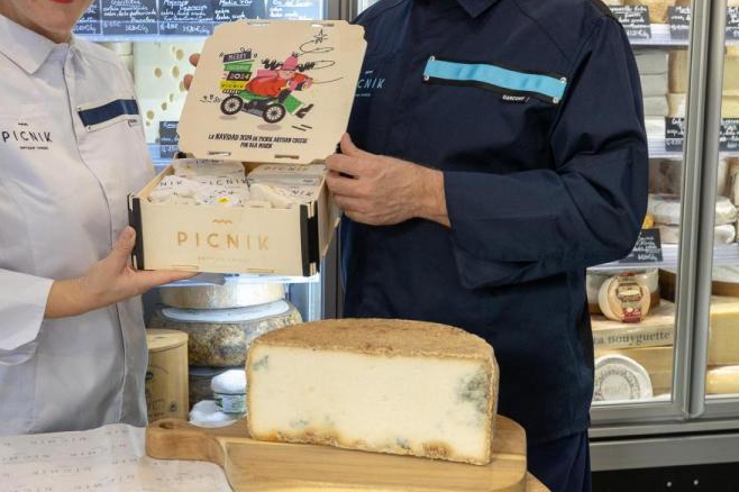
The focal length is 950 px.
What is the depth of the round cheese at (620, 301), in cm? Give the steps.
Edges: (597, 298), (651, 298)
Physical size ≈ 15.5 cm
Apparent size = 651 − 597 = 54 px
Distance = focal length × physical size ÷ apparent size = 950 × 15.5 ÷ 54 = 272.7 cm
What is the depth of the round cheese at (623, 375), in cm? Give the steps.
Edges: (594, 382), (652, 382)
Physical size ≈ 16.7 cm
Apparent size = 652 − 594 = 58 px
Distance = focal length × physical size ÷ apparent size = 950 × 16.7 ÷ 58 = 273.5 cm
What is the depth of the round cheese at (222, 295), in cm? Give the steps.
Edges: (159, 299), (286, 292)
Physical size ≈ 35.1 cm
Apparent size = √((286 − 159)² + (299 − 292)²) = 127 px
Distance = focal length × physical size ÷ apparent size = 950 × 35.1 ÷ 127 = 262.6 cm
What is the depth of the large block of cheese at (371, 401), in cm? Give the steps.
Edges: (245, 369), (496, 398)
Physical size ≈ 32.1 cm
Apparent size = √((496 − 245)² + (398 − 369)²) = 253 px
Distance = focal length × physical size ÷ apparent size = 950 × 32.1 ÷ 253 = 120.5 cm
